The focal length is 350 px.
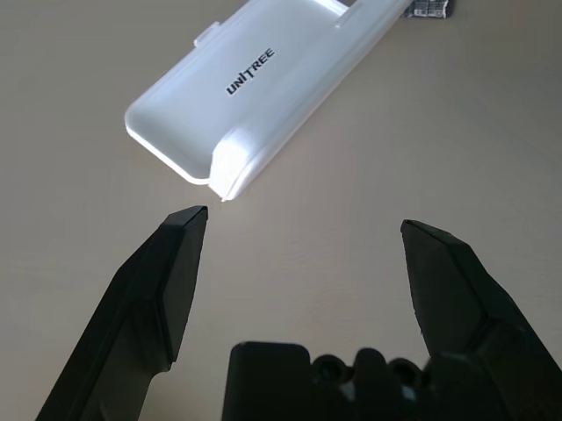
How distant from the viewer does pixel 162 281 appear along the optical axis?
77mm

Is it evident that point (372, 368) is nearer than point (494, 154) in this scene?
Yes

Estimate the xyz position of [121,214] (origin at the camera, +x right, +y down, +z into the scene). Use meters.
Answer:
(-0.118, 0.002, 0.257)

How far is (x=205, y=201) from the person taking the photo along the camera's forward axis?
0.780 feet

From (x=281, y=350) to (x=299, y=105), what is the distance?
15.7 centimetres

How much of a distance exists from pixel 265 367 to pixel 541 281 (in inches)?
6.35

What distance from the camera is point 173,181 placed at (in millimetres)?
259

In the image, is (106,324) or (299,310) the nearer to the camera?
(106,324)

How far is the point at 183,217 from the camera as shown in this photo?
10.4cm

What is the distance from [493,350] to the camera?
0.074m

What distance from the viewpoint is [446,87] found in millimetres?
230

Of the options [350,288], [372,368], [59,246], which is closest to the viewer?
[372,368]

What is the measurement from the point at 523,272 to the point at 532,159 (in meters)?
0.064

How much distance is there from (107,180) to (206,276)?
0.142m

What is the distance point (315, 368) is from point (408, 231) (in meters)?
0.066

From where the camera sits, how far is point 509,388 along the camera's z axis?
0.069m

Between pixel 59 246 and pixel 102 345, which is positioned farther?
pixel 59 246

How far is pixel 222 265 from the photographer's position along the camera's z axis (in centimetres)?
20.8

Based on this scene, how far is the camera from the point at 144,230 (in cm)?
24.0

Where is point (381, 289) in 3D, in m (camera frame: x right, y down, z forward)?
(0.050, 0.039, 0.171)

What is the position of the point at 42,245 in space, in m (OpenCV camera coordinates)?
(-0.183, 0.026, 0.266)

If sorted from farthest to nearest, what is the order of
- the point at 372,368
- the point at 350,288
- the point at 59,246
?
the point at 59,246, the point at 350,288, the point at 372,368

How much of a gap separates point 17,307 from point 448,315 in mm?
273
